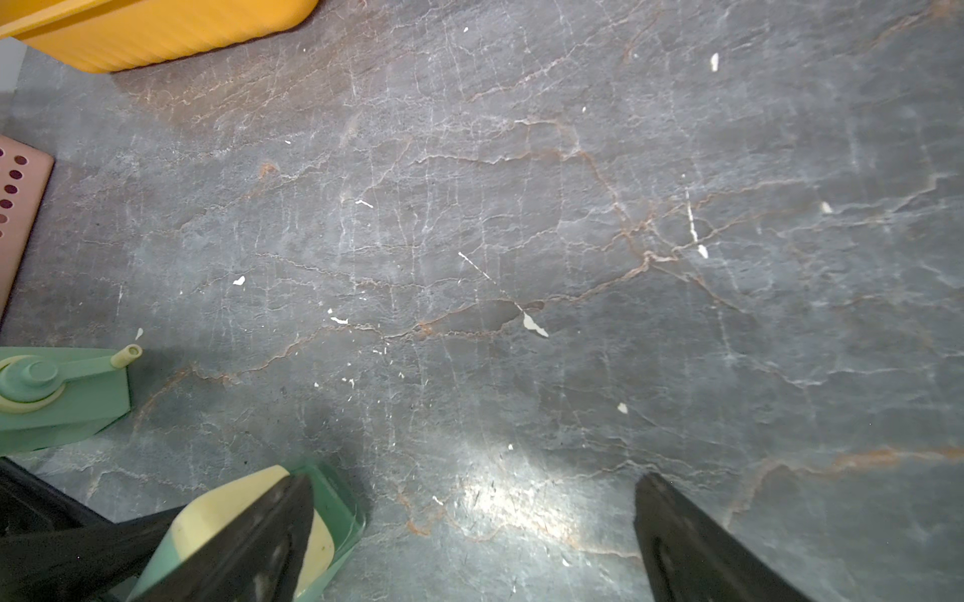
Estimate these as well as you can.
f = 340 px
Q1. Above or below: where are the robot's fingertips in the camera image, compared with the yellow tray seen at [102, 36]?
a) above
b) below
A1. b) below

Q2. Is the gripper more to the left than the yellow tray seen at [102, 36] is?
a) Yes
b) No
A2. b) No

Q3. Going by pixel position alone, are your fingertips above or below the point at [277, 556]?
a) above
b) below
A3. a) above

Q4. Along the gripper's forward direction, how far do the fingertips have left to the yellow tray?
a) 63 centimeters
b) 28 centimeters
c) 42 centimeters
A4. b) 28 centimeters

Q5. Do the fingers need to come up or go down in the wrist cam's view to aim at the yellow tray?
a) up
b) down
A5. a) up

